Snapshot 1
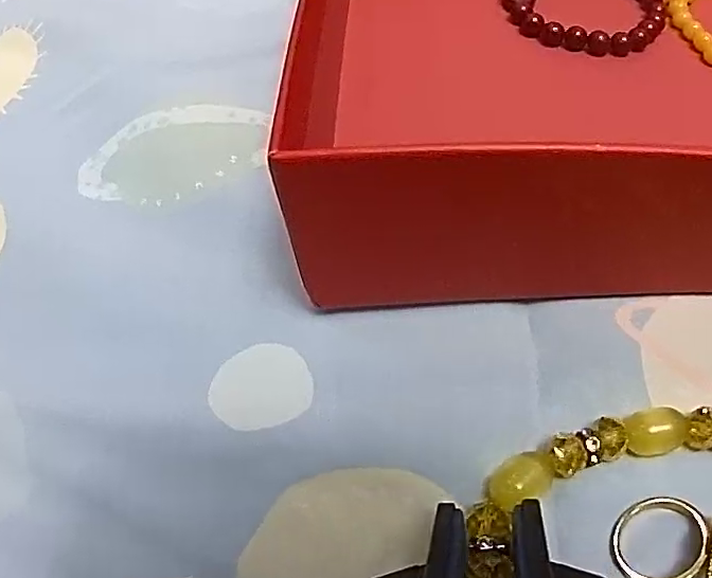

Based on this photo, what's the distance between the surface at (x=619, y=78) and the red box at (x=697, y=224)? About 8.9cm
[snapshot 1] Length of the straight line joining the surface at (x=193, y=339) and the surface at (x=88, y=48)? About 14.9cm
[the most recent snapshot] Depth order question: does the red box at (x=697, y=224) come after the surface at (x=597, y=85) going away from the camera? No
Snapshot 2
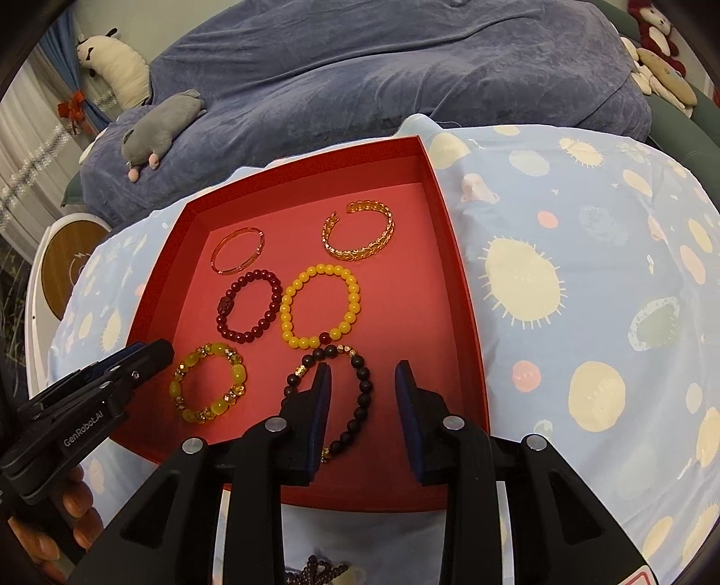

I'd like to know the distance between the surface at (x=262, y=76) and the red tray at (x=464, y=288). About 122.6cm
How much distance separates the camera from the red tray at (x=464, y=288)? About 12.2cm
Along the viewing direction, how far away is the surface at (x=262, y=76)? About 80.4cm
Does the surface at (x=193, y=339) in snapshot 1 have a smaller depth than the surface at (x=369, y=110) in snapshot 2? Yes
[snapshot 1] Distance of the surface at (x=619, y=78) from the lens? About 18.8cm
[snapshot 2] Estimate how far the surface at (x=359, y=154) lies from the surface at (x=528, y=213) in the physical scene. About 14.9cm
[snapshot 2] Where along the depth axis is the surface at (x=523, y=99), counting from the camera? About 50.6cm
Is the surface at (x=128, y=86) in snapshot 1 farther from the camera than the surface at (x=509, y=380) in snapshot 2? Yes
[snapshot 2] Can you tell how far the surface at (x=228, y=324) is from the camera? About 20.6cm
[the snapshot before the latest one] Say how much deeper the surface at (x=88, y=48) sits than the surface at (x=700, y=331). About 9.4cm
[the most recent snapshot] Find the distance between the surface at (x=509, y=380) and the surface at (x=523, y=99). About 78.5cm
